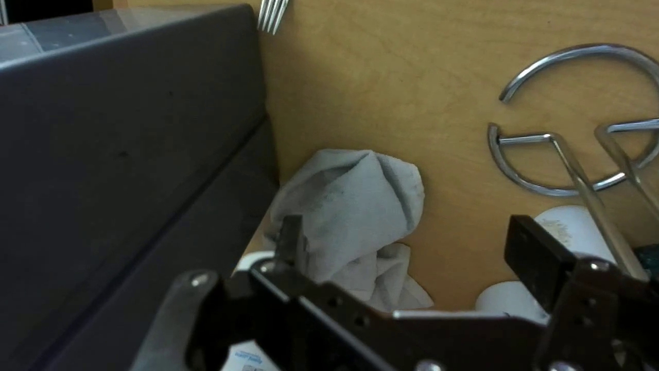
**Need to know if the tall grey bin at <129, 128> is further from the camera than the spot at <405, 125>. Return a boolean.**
false

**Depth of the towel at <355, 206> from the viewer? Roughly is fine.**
0.38 metres

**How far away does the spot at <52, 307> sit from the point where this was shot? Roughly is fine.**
0.16 metres

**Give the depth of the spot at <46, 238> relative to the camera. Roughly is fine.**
0.15 metres

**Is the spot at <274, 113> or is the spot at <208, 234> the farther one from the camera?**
the spot at <274, 113>

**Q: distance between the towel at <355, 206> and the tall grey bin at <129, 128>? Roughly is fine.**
0.23 metres

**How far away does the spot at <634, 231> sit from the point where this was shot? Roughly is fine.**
0.35 metres

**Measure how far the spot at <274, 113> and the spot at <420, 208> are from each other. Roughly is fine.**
0.18 metres

